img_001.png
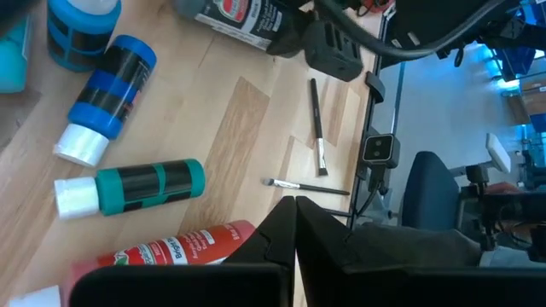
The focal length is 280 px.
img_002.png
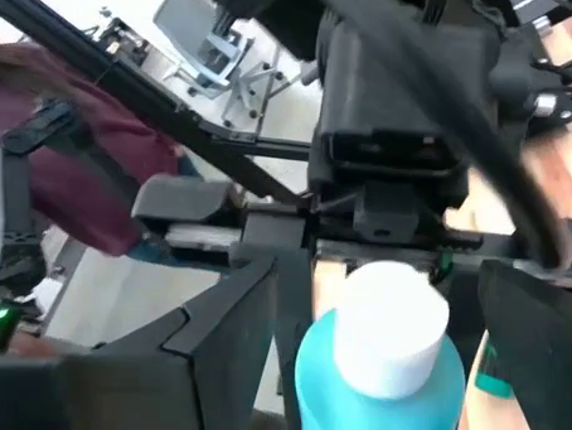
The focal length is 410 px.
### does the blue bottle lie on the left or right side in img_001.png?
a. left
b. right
a.

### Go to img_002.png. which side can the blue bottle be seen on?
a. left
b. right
b.

